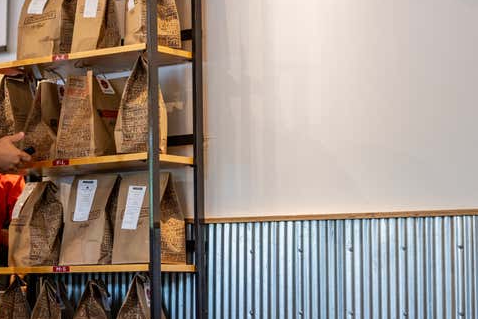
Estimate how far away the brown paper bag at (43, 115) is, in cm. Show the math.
Endpoints: (48, 80), (35, 160)
Real span ≈ 31.4 cm
Span in the image = √((48 - 35)² + (160 - 80)²) = 81 px
Focal length ≈ 970 px
Depth = focal length · real span / span in the image = 970 · 31.4 / 81 = 376.0 cm
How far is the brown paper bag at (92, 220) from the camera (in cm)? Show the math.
Endpoints: (92, 174), (84, 264)
Real span ≈ 34.0 cm
Span in the image = √((92 - 84)² + (264 - 174)²) = 90 px
Depth = focal length · real span / span in the image = 970 · 34.0 / 90 = 366.4 cm
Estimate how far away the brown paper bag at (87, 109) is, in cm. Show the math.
Endpoints: (91, 70), (83, 157)
Real span ≈ 32.4 cm
Span in the image = √((91 - 83)² + (157 - 70)²) = 87 px
Depth = focal length · real span / span in the image = 970 · 32.4 / 87 = 361.2 cm
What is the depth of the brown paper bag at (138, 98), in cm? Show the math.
Endpoints: (141, 55), (141, 152)
Real span ≈ 34.5 cm
Span in the image = 152 - 55 = 97 px
Depth = focal length · real span / span in the image = 970 · 34.5 / 97 = 345.0 cm
